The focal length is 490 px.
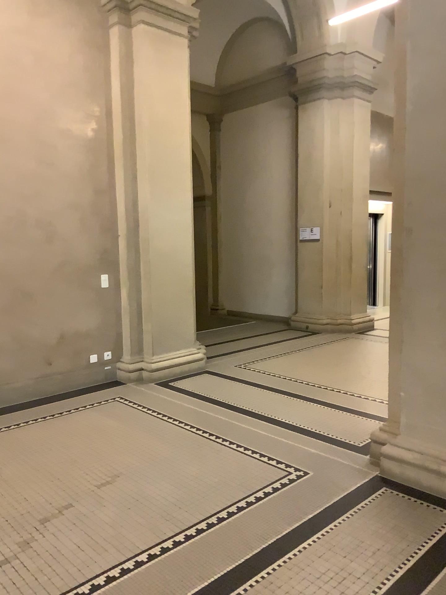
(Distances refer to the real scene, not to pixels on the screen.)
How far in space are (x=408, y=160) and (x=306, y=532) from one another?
7.47ft

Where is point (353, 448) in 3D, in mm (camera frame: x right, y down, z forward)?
(977, 1175, 3676)

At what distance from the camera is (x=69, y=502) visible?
298 centimetres

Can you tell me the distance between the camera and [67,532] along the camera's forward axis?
2672 mm

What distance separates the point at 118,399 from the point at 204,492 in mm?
2032

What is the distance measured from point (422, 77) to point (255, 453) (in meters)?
2.76

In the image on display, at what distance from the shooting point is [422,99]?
301 centimetres

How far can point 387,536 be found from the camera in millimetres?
2588

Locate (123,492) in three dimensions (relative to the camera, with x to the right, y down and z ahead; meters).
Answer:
(-0.62, 1.26, 3.08)

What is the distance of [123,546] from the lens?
8.36ft

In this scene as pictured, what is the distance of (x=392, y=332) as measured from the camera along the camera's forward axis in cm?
328

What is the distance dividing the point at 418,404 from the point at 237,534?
1.40 meters

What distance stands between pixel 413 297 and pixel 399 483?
1.20m

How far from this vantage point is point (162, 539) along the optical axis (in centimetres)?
261

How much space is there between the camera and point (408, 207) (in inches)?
123

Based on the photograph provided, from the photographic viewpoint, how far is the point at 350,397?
4.83m

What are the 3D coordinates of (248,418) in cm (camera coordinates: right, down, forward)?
(23, 113, 436)
